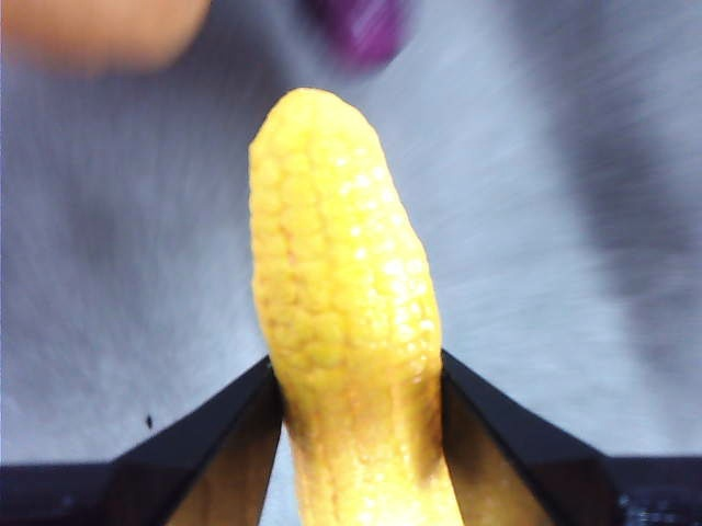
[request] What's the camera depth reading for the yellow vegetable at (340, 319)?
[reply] 9.9 centimetres
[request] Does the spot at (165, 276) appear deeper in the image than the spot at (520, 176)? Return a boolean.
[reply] False
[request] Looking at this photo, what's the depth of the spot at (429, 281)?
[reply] 11.1 centimetres
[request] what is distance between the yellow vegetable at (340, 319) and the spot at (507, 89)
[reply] 17.9 centimetres
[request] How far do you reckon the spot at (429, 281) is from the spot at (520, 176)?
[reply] 14.7 centimetres
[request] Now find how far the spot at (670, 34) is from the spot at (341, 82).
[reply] 19.4 centimetres
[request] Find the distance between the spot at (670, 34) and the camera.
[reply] 27.0 centimetres
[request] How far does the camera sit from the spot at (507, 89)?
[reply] 23.4 centimetres
